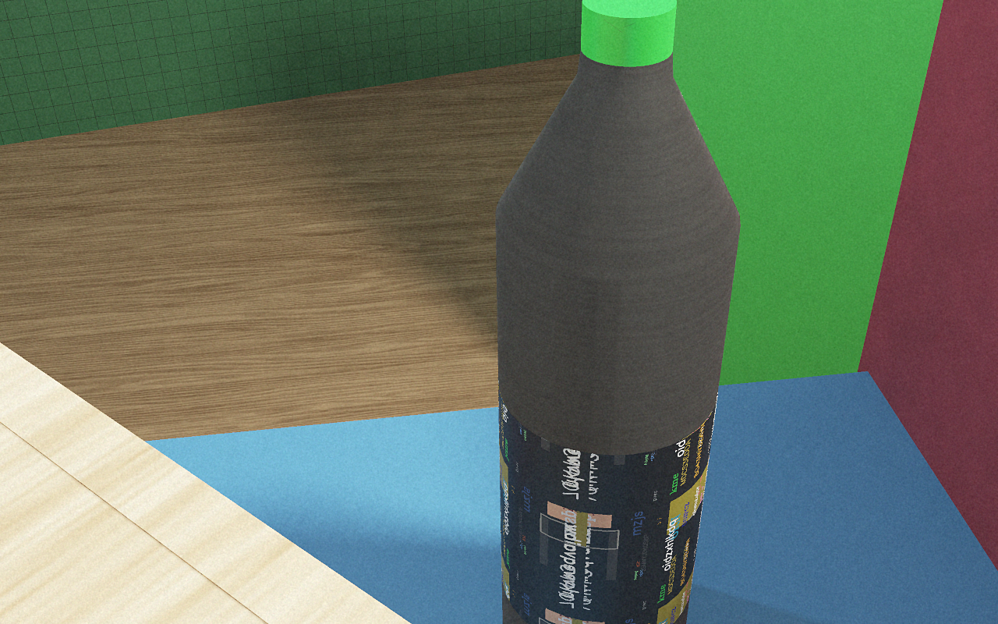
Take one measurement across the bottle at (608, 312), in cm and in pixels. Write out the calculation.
True span ≈ 8.3 cm
Edges: (497, 312), (728, 312)
Span in pixels = 728 - 497 = 231 px
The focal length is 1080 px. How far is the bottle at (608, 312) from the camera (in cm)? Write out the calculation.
Depth = focal length · true span / span in pixels = 1080 · 8.3 / 231 = 38.8 cm
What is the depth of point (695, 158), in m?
0.361
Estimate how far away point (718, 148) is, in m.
1.479
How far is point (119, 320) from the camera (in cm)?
206.0
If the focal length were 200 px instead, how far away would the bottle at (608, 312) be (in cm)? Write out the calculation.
Depth = focal length · true span / span in pixels = 200 · 8.3 / 231 = 7.2 cm
